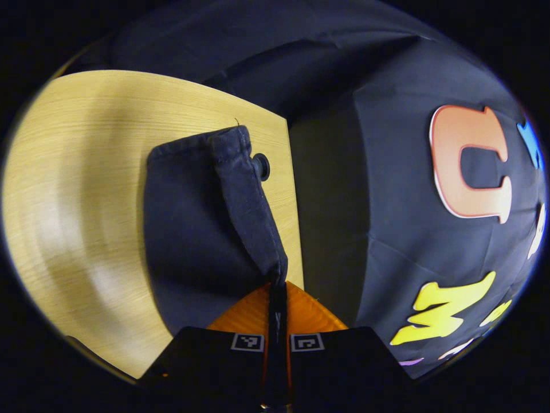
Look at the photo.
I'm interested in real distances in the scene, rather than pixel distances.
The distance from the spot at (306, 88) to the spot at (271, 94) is 10 cm.
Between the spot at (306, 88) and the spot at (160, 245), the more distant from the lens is the spot at (306, 88).
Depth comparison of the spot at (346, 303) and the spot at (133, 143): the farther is the spot at (346, 303).
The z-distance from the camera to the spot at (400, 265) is 34 cm.
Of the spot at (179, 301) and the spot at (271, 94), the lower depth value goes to the spot at (179, 301).
